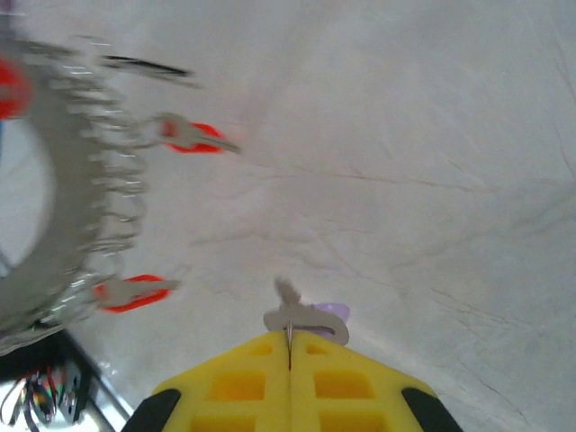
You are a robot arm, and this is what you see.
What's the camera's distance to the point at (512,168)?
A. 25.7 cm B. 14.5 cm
B.

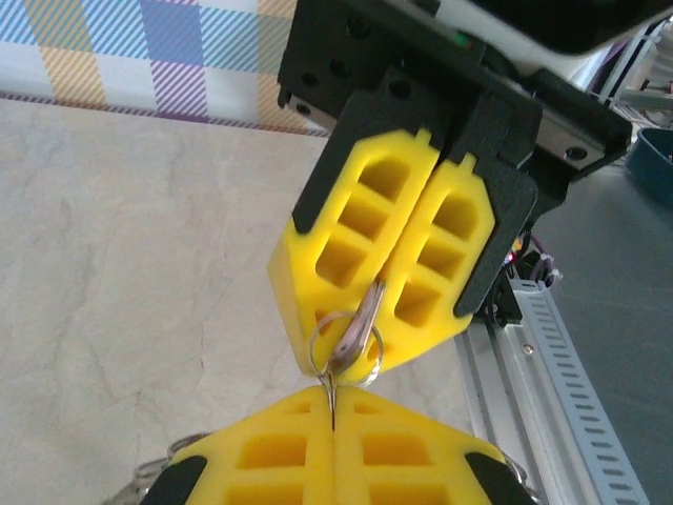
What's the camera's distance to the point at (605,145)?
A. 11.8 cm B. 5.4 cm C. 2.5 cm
A.

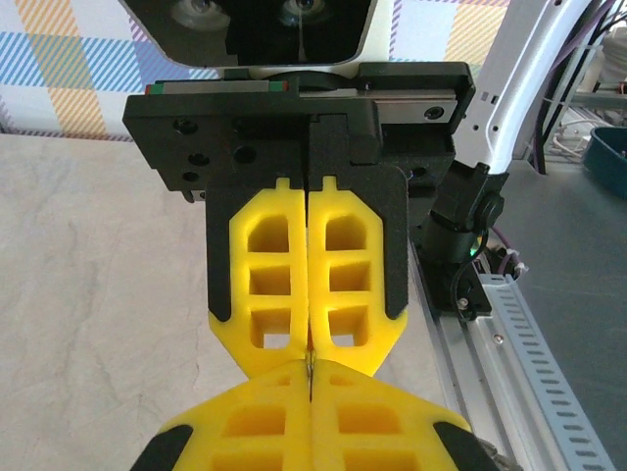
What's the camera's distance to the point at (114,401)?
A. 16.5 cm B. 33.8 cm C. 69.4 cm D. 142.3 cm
B.

